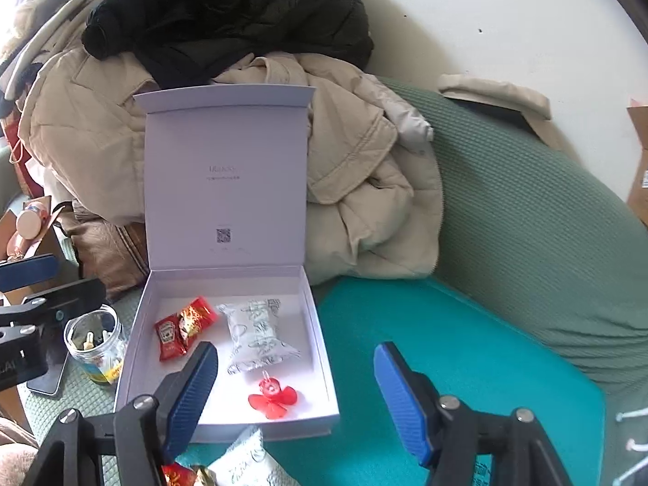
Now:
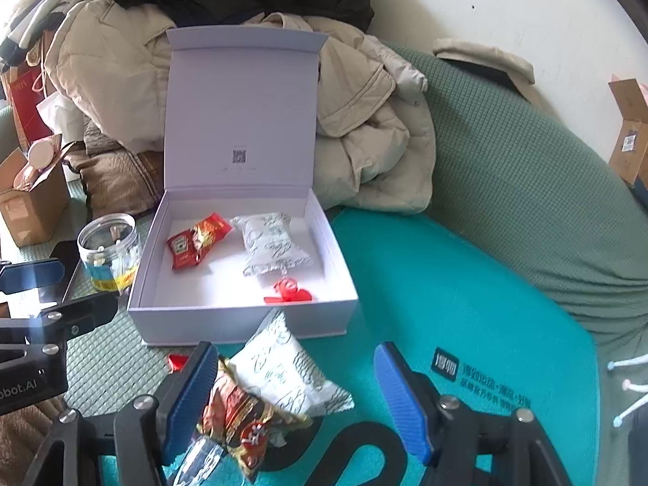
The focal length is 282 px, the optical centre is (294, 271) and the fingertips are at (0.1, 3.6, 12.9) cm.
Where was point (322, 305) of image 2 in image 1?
[300, 421]
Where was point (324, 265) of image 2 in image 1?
[313, 357]
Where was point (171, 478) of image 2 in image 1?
out of view
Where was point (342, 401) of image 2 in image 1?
out of view
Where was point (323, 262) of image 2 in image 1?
[311, 353]
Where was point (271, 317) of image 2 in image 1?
[248, 433]
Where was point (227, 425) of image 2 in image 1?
out of view
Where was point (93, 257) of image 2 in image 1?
[80, 356]
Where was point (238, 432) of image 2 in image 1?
out of view
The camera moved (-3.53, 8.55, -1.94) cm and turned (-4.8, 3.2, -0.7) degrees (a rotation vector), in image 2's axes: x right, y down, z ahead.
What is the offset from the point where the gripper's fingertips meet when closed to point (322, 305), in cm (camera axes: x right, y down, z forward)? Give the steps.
In image 1: (300, 421)
Lens distortion: too large to triangulate
Estimated depth ≈ 26.5 cm
Right of the camera = (x - centre x) * depth / focal length = (322 - 294) * 26.5 / 282 = 2.6 cm
Down from the camera = (y - centre y) * depth / focal length = (305 - 271) * 26.5 / 282 = 3.2 cm
From the fingertips = (right, down, depth) - fingertips = (2.6, 3.2, 26.5) - (0.1, 3.6, 12.9) = (2.5, -0.4, 13.6) cm
Between the fingers? no
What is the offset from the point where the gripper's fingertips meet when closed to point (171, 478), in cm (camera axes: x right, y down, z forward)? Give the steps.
In image 1: out of view, so can't triangulate
Estimated depth ≈ 17.3 cm
Right of the camera ≈ -10.5 cm
Down from the camera ≈ 17.5 cm
From the fingertips = (right, down, depth) - fingertips = (-10.5, 17.5, 17.3) - (0.1, 3.6, 12.9) = (-10.6, 13.9, 4.4) cm
Between the fingers? no
